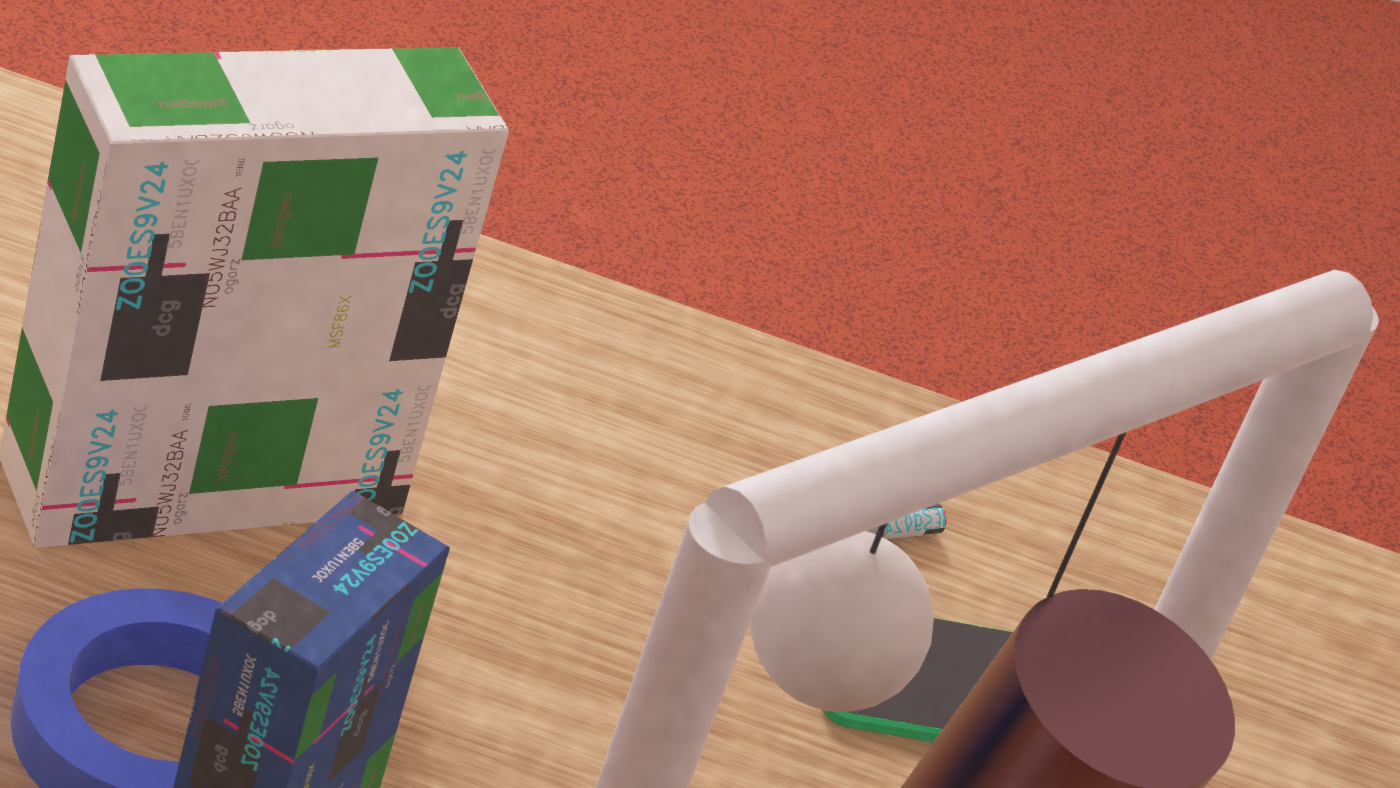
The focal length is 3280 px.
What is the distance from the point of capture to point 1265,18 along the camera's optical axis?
3774 millimetres

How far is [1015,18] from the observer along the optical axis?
11.878 ft

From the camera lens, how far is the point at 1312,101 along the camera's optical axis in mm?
3652

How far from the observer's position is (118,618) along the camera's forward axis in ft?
4.256

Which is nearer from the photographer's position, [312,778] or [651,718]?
[651,718]

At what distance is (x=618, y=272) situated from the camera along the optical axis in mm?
3052

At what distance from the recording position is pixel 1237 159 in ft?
11.519

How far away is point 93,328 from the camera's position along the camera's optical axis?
1283 millimetres

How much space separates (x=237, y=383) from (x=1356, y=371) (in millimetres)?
2094

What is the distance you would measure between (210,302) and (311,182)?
6.6 cm

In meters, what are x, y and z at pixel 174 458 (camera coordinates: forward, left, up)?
(1.348, 0.216, -0.027)

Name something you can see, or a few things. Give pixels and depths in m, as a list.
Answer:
- box (243, 286): 1.301 m

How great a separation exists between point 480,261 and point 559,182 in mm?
1561

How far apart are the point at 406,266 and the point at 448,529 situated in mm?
148

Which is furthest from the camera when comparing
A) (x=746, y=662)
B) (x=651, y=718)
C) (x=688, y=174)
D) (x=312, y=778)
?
(x=688, y=174)

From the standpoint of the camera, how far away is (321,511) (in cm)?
140.5

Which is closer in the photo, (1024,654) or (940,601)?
(1024,654)

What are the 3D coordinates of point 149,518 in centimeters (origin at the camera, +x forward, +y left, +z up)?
(136.5, 22.9, -5.2)
